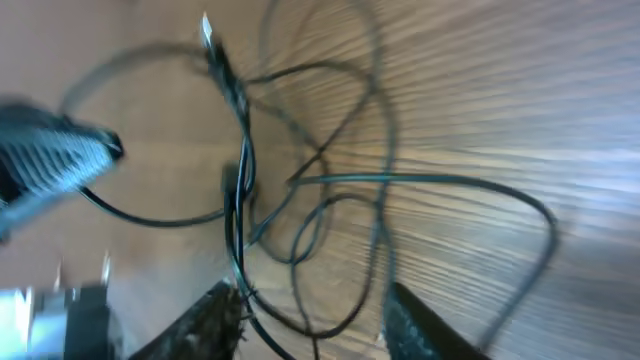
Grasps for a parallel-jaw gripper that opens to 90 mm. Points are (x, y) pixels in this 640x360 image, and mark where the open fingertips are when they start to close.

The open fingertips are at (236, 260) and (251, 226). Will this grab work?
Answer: No

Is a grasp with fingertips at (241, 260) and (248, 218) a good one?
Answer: No

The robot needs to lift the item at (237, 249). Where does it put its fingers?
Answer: [[233, 234], [255, 253]]

